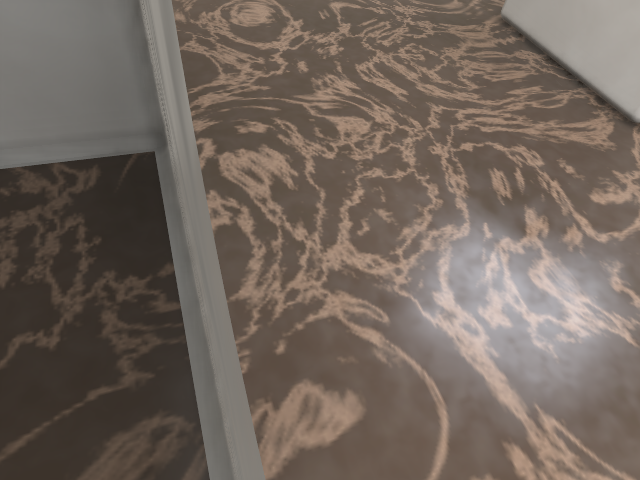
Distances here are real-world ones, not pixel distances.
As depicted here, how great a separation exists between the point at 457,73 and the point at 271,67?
56.4 centimetres

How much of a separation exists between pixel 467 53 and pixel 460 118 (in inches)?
15.41

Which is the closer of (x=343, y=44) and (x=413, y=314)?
(x=413, y=314)

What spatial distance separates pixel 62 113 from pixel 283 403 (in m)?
0.673

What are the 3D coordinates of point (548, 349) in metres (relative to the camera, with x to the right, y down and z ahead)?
(0.384, 0.184, 0.700)

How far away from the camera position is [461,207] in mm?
893

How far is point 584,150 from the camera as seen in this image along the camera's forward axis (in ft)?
3.568

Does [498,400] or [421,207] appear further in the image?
[421,207]

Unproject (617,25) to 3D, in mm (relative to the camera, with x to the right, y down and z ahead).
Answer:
(840, -606, 1176)

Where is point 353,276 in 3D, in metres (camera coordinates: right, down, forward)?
(0.060, 0.065, 0.745)

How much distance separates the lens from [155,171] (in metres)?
0.848

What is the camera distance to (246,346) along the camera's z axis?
25.12 inches

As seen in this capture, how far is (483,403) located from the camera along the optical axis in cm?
62.8

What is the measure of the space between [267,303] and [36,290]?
0.361 meters

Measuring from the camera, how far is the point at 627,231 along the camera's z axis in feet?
2.986

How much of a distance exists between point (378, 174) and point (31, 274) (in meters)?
0.678

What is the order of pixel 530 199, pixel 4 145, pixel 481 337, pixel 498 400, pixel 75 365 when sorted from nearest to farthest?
pixel 75 365 < pixel 498 400 < pixel 481 337 < pixel 4 145 < pixel 530 199

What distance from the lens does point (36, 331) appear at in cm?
61.3

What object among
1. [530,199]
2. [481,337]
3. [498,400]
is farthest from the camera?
[530,199]

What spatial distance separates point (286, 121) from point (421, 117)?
358 millimetres

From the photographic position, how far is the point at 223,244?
0.754 meters

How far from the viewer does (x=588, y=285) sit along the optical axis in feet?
2.623

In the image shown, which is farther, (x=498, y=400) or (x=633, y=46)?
(x=633, y=46)
